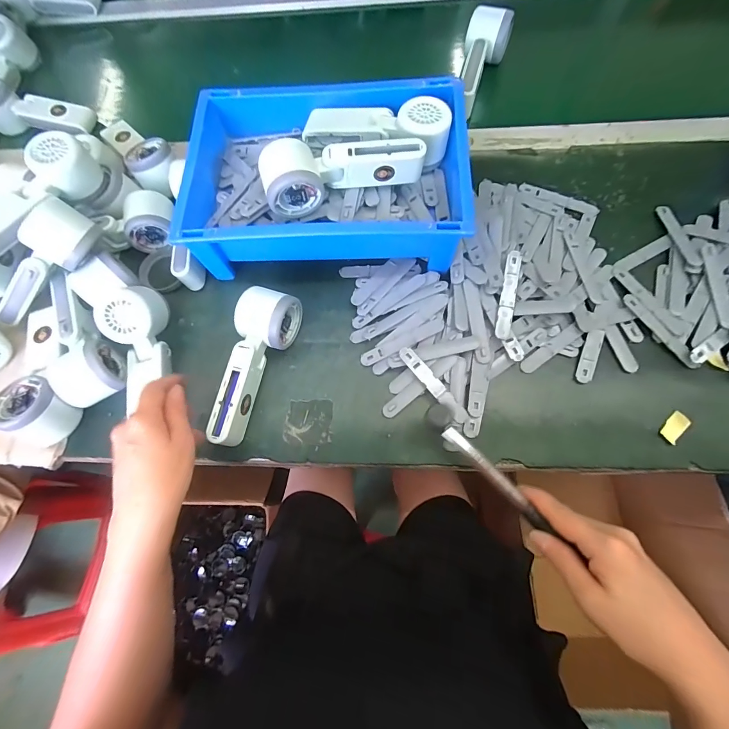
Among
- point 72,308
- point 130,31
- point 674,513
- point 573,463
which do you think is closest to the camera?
point 573,463

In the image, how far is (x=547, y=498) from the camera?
30.6cm

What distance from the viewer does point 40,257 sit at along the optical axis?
1.279 feet

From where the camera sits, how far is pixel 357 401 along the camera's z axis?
394mm

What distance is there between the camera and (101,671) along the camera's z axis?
0.905ft

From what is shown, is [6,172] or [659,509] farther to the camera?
[659,509]

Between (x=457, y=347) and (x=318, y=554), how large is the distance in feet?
1.00

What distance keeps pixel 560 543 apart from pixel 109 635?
1.156 feet

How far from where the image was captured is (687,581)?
0.58m

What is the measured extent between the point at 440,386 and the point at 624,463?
185mm

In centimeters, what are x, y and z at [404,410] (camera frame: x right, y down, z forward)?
(4.0, 4.7, 38.3)

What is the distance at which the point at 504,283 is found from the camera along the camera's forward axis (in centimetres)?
39.3

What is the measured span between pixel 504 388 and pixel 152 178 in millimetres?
494

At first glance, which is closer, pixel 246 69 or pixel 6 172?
pixel 6 172

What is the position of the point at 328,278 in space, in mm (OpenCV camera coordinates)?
(-45, -104, 446)

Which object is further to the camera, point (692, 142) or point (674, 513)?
point (674, 513)

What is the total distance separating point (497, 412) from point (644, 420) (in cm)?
14.0

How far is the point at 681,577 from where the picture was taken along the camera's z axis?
59.5 cm

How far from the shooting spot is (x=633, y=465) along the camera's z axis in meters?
0.35

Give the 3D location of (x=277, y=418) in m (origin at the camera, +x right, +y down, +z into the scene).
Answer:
(-0.093, 0.057, 0.392)

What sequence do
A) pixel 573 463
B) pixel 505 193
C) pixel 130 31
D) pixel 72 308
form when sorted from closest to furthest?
pixel 573 463, pixel 72 308, pixel 505 193, pixel 130 31

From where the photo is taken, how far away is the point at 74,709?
275 mm

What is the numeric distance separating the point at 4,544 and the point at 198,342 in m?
0.61
